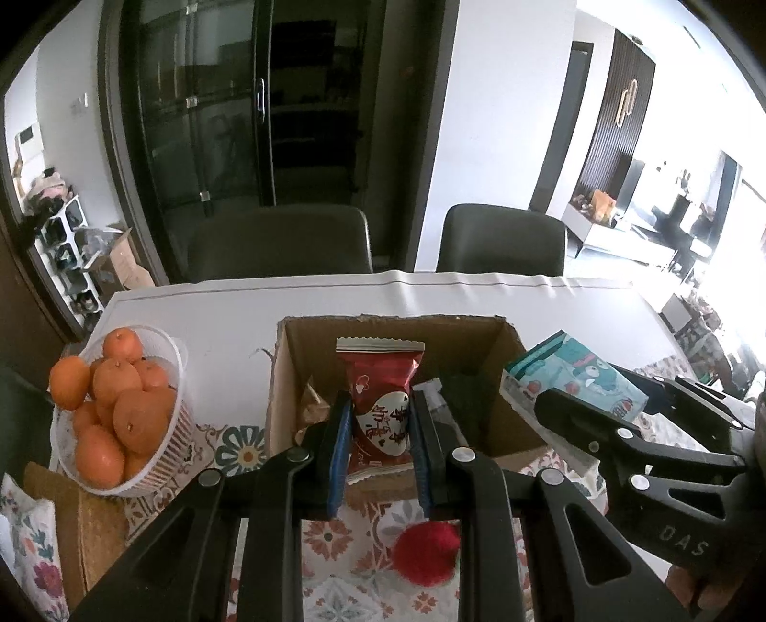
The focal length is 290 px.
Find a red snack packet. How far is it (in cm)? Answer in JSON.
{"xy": [381, 368], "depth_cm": 11.4}
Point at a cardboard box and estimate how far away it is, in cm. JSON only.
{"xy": [461, 344], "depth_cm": 31.2}
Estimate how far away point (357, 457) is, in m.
0.114
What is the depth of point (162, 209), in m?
1.166
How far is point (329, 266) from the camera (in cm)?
54.8
